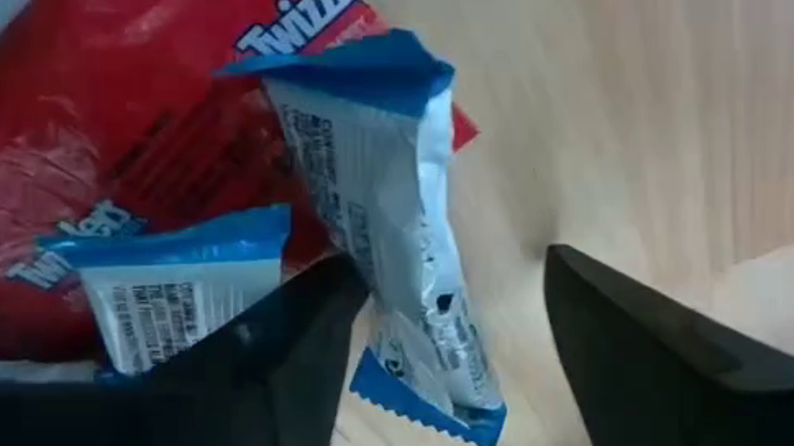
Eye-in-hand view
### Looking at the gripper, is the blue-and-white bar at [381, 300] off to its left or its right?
Left

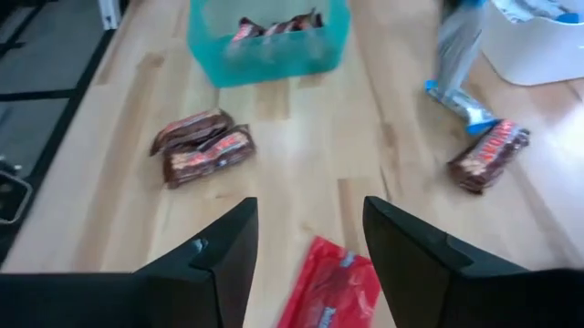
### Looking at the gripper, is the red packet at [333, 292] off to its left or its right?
Right

